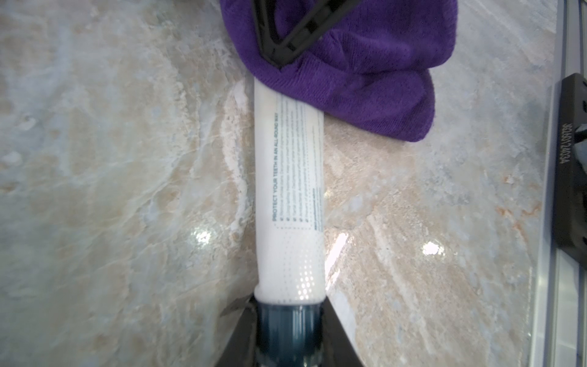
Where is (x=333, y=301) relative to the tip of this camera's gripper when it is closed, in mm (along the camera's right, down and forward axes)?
(22, 7, 12)

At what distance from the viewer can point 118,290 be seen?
0.087m

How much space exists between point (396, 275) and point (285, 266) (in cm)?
7.7

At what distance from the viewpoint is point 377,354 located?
10.7 cm

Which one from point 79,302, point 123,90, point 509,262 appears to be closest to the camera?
point 79,302

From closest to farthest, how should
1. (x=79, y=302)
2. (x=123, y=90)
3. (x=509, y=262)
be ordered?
(x=79, y=302) → (x=123, y=90) → (x=509, y=262)

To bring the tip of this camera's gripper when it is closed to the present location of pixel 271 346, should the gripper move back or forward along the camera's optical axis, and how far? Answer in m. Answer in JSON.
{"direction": "back", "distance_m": 0.022}

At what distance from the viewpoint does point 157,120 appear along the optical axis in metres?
0.107

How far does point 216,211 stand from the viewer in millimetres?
103

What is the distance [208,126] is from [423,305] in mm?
157

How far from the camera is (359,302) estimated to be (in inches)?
4.38

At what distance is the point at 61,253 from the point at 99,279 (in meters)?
0.018

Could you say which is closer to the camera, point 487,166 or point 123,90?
point 123,90

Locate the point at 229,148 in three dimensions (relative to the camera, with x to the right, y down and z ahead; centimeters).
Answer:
(-3.3, -1.8, 11.3)

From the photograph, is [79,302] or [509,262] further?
[509,262]

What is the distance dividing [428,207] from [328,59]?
111 mm

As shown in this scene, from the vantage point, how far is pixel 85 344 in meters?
0.080

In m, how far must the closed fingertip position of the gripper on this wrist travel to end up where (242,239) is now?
0.035

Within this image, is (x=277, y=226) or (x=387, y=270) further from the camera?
(x=387, y=270)

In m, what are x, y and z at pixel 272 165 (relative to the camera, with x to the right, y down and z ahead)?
(-0.009, -0.008, 0.098)

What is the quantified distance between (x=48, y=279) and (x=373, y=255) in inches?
5.93

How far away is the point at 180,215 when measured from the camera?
0.099 metres

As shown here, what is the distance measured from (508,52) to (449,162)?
0.547ft

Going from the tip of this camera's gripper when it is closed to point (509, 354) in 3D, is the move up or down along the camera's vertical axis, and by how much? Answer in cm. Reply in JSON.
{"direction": "down", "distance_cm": 4.9}

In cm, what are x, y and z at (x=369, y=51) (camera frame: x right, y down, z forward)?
(4.6, -7.2, 12.0)

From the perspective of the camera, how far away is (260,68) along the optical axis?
110mm

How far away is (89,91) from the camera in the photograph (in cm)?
10.2
